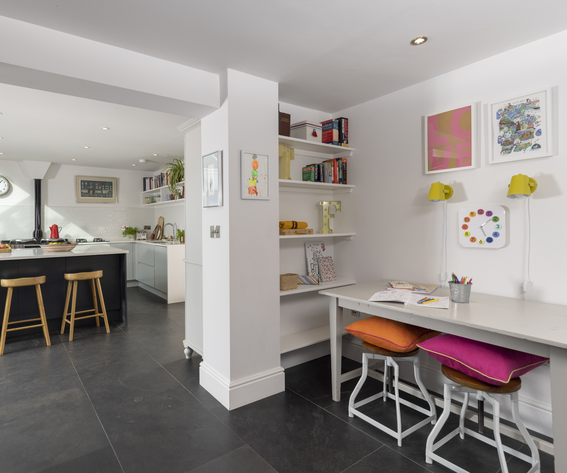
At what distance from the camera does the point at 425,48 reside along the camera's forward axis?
222 centimetres

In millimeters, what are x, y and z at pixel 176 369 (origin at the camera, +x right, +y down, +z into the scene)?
(-993, 1232, 3162)

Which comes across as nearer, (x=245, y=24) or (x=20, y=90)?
(x=245, y=24)

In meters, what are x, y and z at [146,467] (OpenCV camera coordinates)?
(-0.75, 1.27, 1.87)

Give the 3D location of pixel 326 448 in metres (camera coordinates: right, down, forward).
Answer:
(0.26, 1.26, 2.03)

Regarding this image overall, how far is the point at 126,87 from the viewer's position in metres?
2.14

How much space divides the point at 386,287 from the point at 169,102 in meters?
2.14

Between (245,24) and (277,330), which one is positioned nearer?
(245,24)

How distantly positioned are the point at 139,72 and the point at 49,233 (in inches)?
241

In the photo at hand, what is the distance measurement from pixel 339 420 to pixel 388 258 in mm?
1439

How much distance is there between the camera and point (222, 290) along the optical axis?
2564 millimetres

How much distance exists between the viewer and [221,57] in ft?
7.48

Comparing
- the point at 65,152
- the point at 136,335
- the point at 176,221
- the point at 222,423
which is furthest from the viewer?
the point at 176,221

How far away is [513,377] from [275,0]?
2258 millimetres

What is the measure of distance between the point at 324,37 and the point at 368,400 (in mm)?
2432

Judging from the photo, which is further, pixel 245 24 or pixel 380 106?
pixel 380 106

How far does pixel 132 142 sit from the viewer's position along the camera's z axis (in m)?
5.19

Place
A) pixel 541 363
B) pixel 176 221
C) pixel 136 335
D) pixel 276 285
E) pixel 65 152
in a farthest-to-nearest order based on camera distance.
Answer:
1. pixel 176 221
2. pixel 65 152
3. pixel 136 335
4. pixel 276 285
5. pixel 541 363

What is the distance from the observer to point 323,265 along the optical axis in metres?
3.41

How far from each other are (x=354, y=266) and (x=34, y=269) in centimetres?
384

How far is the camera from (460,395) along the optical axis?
2486 mm

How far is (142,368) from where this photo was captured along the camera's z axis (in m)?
3.19

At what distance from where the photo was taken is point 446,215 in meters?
2.68
